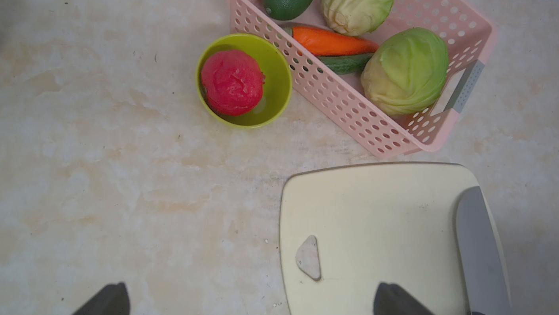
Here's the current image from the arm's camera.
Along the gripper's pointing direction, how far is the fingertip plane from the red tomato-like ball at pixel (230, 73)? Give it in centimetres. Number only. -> 21.5
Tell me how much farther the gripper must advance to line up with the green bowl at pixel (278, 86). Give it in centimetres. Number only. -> 25.2
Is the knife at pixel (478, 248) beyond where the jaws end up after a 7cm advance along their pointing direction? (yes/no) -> yes
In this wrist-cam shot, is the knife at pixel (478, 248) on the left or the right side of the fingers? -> right
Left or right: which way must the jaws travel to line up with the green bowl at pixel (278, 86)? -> right
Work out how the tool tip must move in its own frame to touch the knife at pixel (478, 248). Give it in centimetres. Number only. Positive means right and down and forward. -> (29.8, 17.8, 18.0)
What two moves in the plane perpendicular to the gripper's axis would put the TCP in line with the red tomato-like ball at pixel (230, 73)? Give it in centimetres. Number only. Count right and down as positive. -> (-1.2, -2.0)
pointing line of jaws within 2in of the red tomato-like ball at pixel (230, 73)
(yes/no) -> yes
